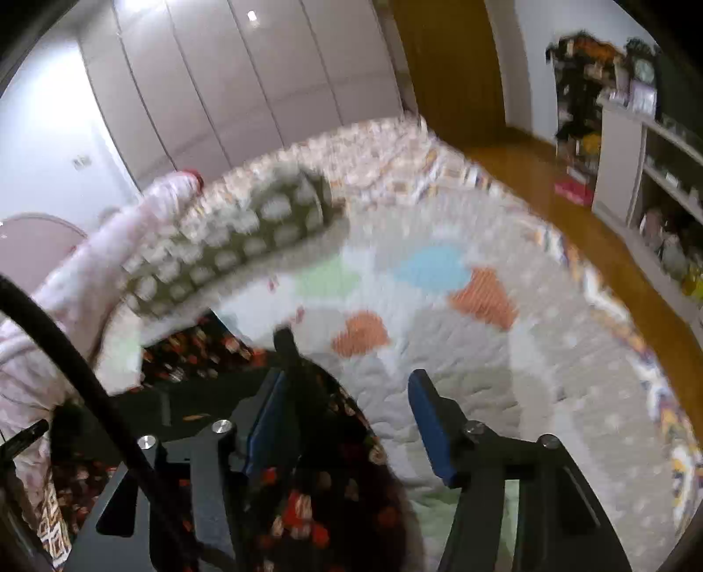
Question: From the camera, how far is the bed at column 505, row 387?
a: 7.4 inches b: 11.6 inches c: 28.5 inches d: 18.1 inches
Answer: a

Question: Estimate how far from the lens the surface at column 164, row 272 is.
a: 14.3 inches b: 25.3 inches c: 8.0 inches
Answer: a

Question: Does the surface at column 303, row 157 appear deeper in the image than the surface at column 425, row 356?
a: No b: Yes
Answer: b

Question: Compared with the surface at column 162, row 326, is the surface at column 235, row 108 closer to the camera?
a: No b: Yes
Answer: a

Question: Tell me how far into the scene the surface at column 310, row 332 sits, measured from the camera.
a: 7.0 inches b: 11.4 inches c: 4.3 inches d: 18.7 inches
Answer: b

